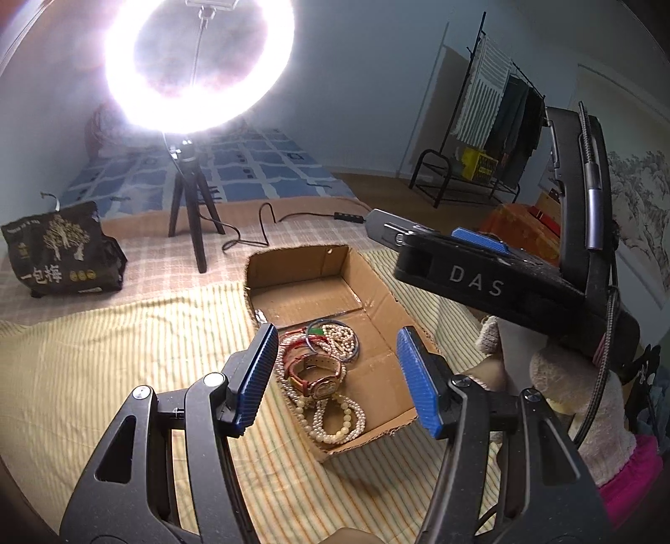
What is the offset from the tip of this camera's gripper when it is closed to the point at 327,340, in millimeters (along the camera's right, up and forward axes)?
(-10, -63, 191)

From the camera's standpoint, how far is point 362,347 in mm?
332

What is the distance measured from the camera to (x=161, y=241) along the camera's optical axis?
15.87 inches

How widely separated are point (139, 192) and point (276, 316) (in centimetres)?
55.7

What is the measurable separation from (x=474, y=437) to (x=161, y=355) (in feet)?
1.06

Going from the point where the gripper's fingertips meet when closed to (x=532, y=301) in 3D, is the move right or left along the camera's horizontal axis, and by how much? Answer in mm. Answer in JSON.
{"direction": "right", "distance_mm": 73}

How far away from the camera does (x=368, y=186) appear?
1.86 metres

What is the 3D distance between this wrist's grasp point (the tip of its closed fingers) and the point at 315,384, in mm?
136

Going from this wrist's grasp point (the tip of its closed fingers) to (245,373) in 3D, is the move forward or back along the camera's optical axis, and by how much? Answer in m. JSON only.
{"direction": "back", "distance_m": 0.048}

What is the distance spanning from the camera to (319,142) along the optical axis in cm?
172.1

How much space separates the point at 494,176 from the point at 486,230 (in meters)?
0.98

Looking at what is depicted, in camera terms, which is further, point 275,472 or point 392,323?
point 392,323

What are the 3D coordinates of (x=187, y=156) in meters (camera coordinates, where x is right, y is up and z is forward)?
(-0.220, 0.160, 0.315)

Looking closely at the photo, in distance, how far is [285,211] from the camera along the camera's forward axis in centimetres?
57.9

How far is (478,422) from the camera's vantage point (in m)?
0.06

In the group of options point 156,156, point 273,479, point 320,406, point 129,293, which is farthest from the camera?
point 156,156

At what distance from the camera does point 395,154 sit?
6.728 ft

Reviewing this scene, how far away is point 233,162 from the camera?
2.710 feet

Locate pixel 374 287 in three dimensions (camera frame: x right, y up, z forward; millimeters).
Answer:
(55, -33, 366)

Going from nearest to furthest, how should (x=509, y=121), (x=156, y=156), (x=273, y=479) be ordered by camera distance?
(x=273, y=479)
(x=156, y=156)
(x=509, y=121)

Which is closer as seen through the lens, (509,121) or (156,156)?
(156,156)

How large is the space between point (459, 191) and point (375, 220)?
8.743 feet

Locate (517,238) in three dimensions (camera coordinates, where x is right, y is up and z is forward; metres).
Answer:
(1.152, 0.161, 1.330)

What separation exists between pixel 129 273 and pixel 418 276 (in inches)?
17.24

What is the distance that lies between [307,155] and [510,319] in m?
1.11

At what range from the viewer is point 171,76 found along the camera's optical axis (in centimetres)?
21.9
